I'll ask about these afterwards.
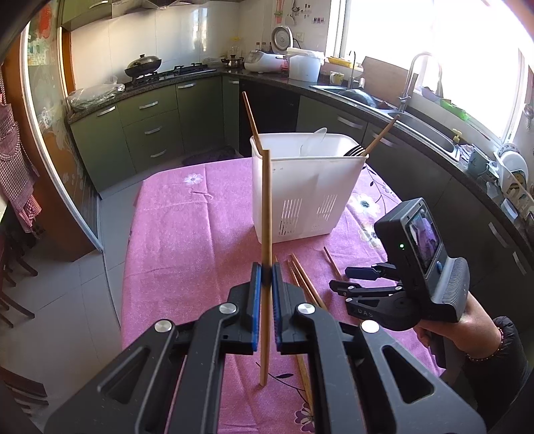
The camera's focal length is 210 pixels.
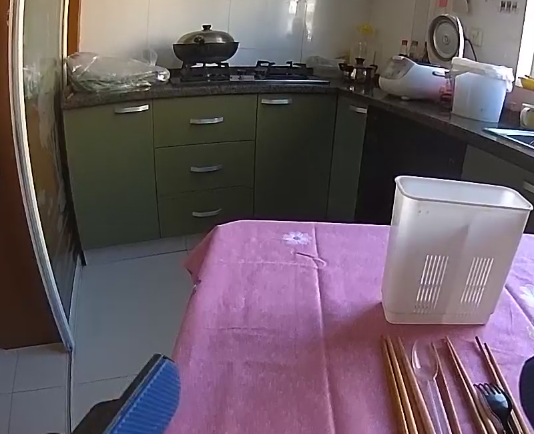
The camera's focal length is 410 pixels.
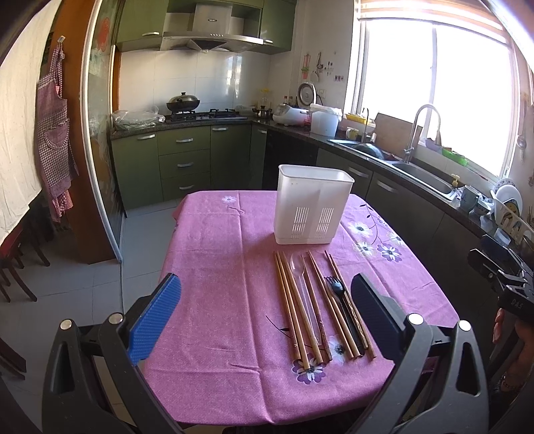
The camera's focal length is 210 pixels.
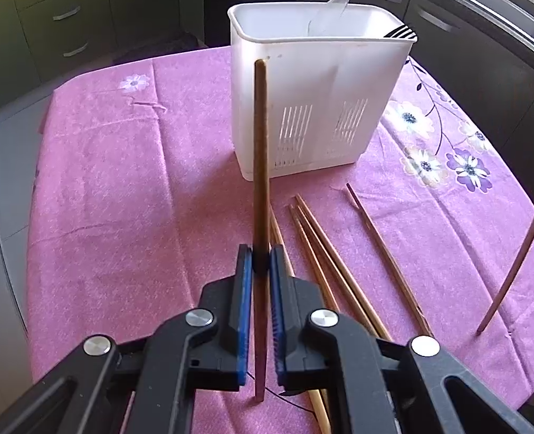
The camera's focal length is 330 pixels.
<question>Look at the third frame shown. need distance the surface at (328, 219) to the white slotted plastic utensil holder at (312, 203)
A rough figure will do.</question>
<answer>2 inches</answer>
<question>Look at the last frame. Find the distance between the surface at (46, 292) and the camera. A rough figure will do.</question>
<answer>9 inches</answer>
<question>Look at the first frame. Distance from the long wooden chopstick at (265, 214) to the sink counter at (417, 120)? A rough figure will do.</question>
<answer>47 inches</answer>
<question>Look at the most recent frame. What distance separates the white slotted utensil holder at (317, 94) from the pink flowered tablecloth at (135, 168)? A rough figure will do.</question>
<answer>8 inches</answer>
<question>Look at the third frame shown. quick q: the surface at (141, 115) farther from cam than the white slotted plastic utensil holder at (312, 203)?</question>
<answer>Yes</answer>
